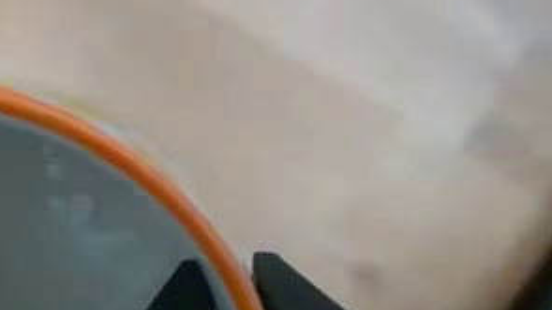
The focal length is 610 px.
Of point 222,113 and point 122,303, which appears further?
point 222,113

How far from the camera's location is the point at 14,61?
0.21 metres

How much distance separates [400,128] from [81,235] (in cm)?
13.5

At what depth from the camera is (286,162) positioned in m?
0.23

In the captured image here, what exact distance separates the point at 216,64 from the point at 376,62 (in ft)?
0.19

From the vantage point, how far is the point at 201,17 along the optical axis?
21.9 centimetres

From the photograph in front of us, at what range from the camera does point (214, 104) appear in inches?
8.80

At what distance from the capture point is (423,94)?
23.5 centimetres

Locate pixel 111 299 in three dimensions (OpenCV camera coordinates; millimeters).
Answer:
(-40, 35, 142)

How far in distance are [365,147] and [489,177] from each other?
48 mm

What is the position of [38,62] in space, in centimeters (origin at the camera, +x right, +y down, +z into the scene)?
(-8.6, -3.4, 21.1)

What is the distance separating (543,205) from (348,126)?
81 millimetres

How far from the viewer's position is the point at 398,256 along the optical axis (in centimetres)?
24.3

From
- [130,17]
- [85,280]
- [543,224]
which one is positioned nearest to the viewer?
[85,280]

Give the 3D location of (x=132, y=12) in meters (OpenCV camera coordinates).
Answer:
(-0.051, -0.051, 0.214)

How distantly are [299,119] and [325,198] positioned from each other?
0.03 metres

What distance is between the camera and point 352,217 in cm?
23.8

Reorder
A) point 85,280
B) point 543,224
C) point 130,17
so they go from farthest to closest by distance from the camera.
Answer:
1. point 543,224
2. point 130,17
3. point 85,280

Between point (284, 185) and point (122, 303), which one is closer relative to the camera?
point (122, 303)

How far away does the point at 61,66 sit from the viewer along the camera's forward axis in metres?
0.21

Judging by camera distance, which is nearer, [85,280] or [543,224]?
[85,280]

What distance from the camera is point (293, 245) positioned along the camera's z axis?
0.774 feet

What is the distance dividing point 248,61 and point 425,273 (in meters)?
0.11
